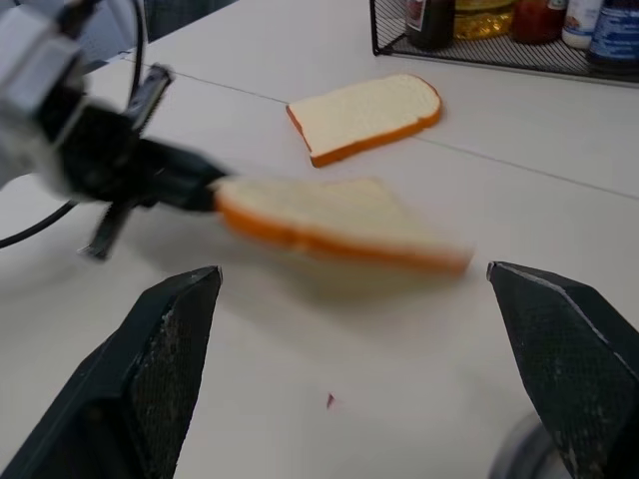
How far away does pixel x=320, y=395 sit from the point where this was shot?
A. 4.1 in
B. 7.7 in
B
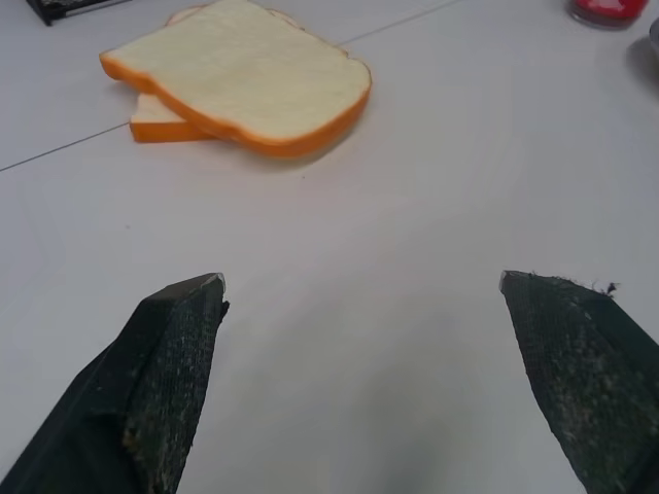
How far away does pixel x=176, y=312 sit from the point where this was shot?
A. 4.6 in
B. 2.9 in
B
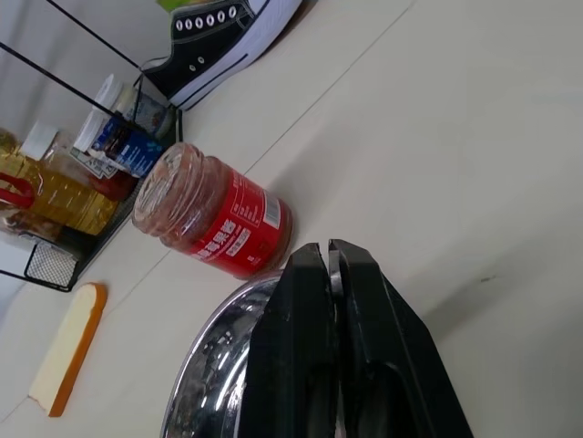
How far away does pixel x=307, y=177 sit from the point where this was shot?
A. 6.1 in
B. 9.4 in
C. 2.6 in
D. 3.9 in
B
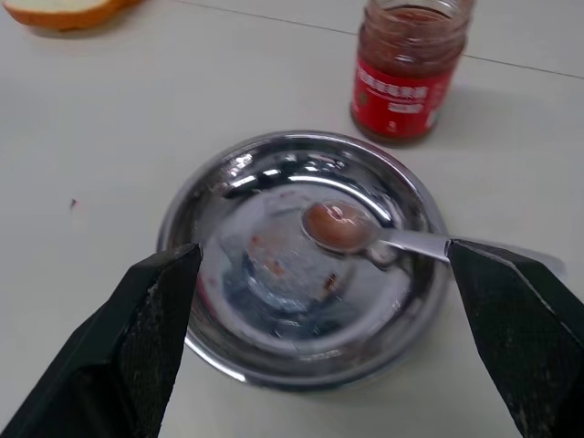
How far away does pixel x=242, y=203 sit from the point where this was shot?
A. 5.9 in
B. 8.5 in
B
